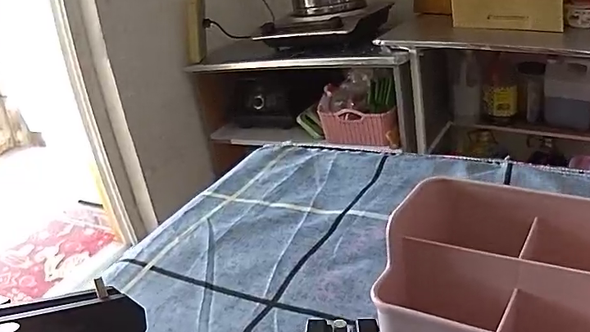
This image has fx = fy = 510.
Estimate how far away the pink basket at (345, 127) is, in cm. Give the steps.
Actual size ≈ 24.4 cm
Edge pixels: (317, 112), (399, 135)
Size in pixels = √((399 - 317)² + (135 - 112)²) = 85 px
Distance = focal length · actual size / size in pixels = 510 · 24.4 / 85 = 146.4 cm
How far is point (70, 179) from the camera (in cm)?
252.6
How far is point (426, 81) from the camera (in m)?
1.329
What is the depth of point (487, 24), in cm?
126.7
